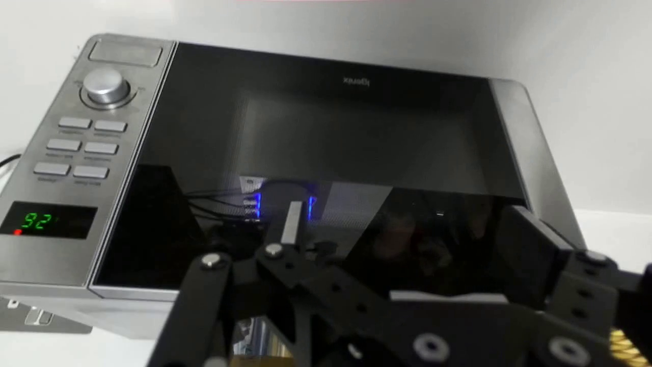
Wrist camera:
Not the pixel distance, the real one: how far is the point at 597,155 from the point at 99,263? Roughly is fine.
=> about 60 cm
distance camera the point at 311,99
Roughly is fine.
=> about 32 cm
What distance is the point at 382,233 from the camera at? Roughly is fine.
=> about 26 cm
